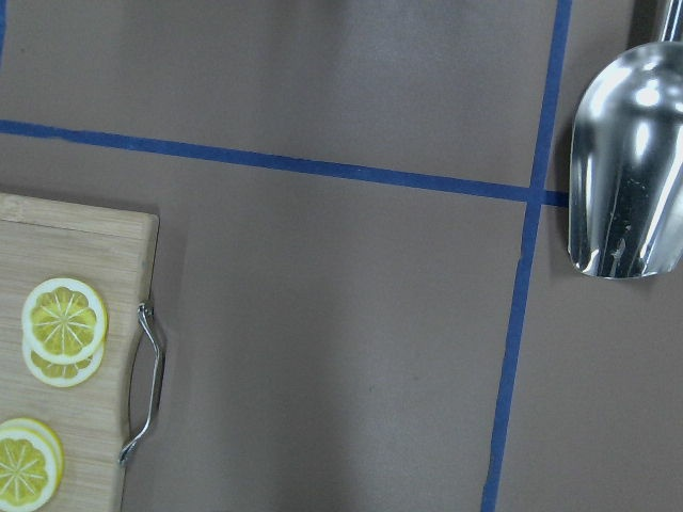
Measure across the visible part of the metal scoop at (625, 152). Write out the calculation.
Real size ≈ 14.1 cm
Opposite edges: (625, 52), (625, 277)
Apparent size = 277 - 52 = 225 px
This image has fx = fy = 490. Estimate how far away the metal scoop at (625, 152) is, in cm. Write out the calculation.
Depth = focal length * real size / apparent size = 490 * 14.1 / 225 = 30.7 cm
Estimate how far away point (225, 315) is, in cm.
35.0
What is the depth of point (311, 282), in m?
0.35
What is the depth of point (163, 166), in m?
0.35
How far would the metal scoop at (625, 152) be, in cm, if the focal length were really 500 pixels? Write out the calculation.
Depth = focal length * real size / apparent size = 500 * 14.1 / 225 = 31.3 cm
